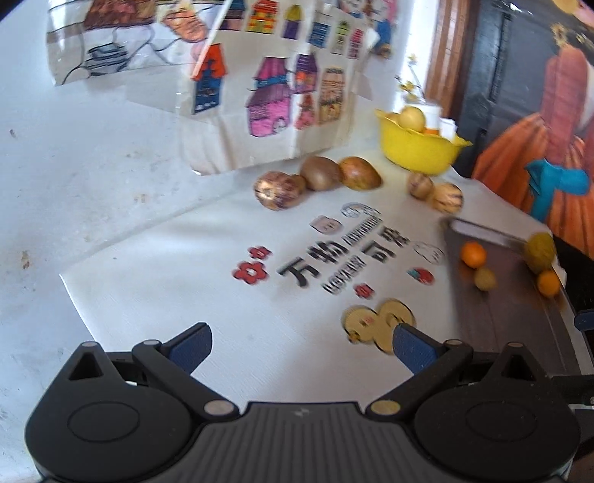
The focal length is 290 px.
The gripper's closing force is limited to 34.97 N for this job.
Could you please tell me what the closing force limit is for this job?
The closing force limit is 34.97 N.

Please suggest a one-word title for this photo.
Tabletop

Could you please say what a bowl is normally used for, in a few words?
Holding food or small items

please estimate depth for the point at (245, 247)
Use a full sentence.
In camera coordinates, the point at (245, 247) has a depth of 28.7 cm.

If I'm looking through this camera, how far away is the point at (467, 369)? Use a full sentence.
From the lens, the point at (467, 369) is about 7.0 cm away.

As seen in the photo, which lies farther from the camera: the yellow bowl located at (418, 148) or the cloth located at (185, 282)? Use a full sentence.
Between the yellow bowl located at (418, 148) and the cloth located at (185, 282), the greater distance from the camera belongs to the yellow bowl.

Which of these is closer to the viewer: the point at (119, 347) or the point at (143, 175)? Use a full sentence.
In the depth comparison of the point at (119, 347) and the point at (143, 175), the closer one is the point at (119, 347).

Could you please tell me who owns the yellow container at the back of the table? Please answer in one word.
Unknown

